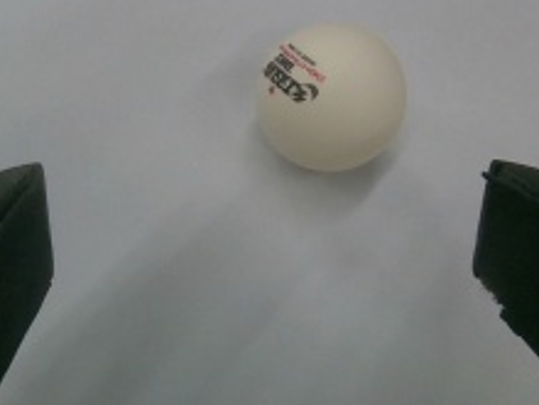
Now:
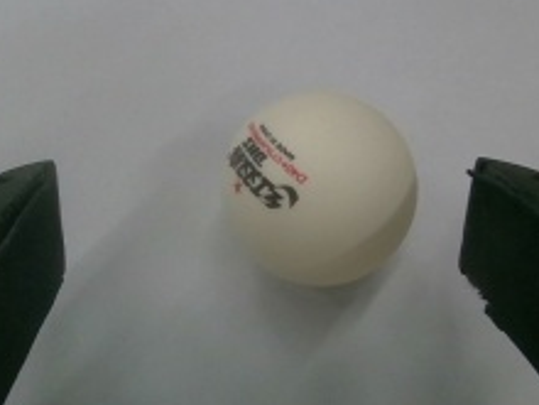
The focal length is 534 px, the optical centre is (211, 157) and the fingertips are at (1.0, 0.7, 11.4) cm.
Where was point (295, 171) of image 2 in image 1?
[316, 73]
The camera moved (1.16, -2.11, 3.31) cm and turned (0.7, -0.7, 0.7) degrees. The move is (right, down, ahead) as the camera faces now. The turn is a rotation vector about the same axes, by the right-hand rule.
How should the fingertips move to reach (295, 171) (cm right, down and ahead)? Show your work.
In image 1: (316, 73)
Lens distortion: small
With the camera's turn undone = (316, 73) rotated by (-0.7, 0.7, -0.7) degrees = (322, 78)
Shift in y = 78 - 171 = -93 px
Pixels from centre = 78 - 157 = -79 px
Depth = (focal length * move down - pixels from centre * move ahead) / shift = (534 * (-2.11) - (-79) * 3.31) / (-93) = (-1126.74 - (-261.49)) / (-93) = -865.25 / (-93) = 9.3 cm
Right of the camera = (x - centre x) * depth / focal length = (295 - 211) * 9.3 / 534 = 1.5 cm
Down from the camera = (y - centre y) * depth / focal length = (171 - 157) * 9.3 / 534 = 0.2 cm
Offset = (right, down, depth) - fingertips = (1.5, 0.2, 9.3) - (1.0, 0.7, 11.4) = (0.5, -0.5, -2.1) cm
Between the fingers? maybe
